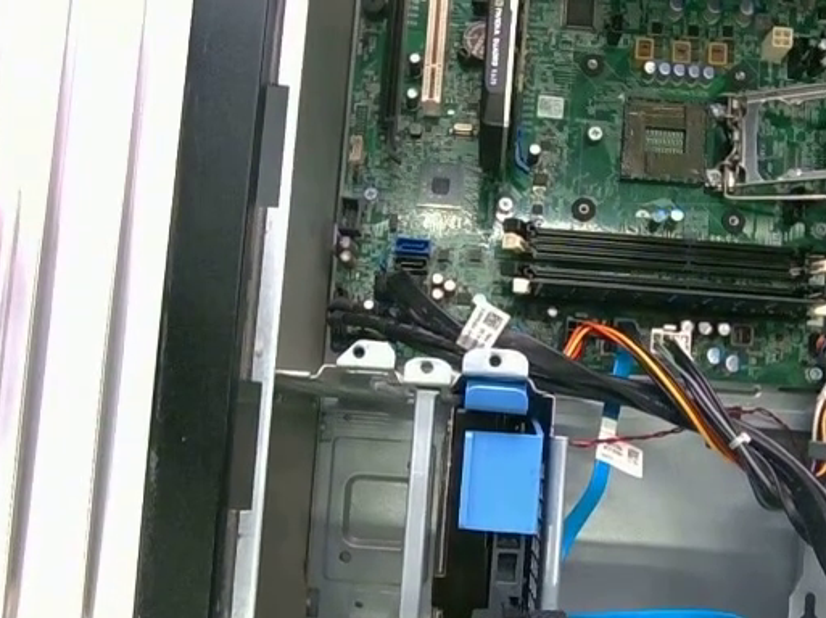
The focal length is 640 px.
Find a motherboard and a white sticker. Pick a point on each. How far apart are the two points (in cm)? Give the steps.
Motherboard: at (540, 144), depth ≈ 31.8 cm
White sticker: at (487, 321), depth ≈ 24.0 cm
Gap across the image ≈ 10.2 cm
Depth gap = 31.8 - 24.0 = 7.8 cm
Distance = √(gap across the image² + depth gap²) = √(10.2² + 7.8²) = 12.8 cm
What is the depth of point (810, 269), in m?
0.301
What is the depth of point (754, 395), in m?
0.320
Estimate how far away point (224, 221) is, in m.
0.154
